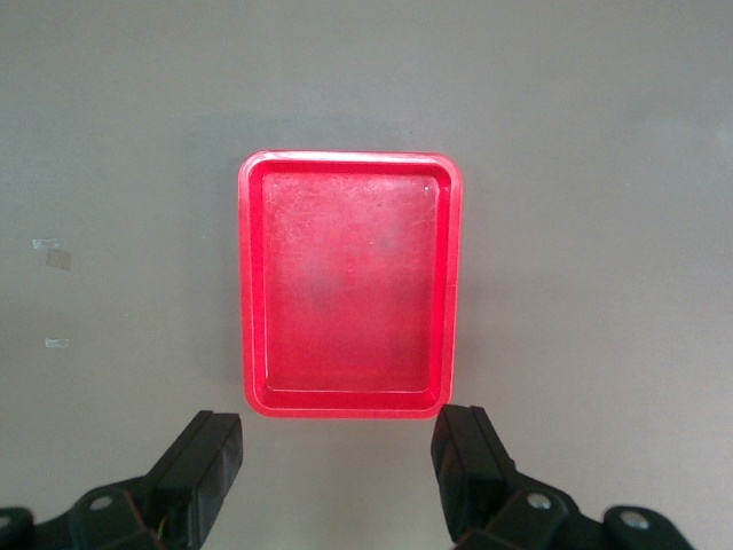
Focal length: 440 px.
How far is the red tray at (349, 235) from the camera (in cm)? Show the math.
Real span ≈ 33.0 cm
Edge pixels: (350, 152), (350, 416)
Apparent span = 416 - 152 = 264 px
Distance from the camera = focal length × real span / apparent span = 440 × 33.0 / 264 = 55.0 cm
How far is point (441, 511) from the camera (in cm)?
63.9
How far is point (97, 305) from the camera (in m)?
0.57
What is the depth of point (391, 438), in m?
0.61
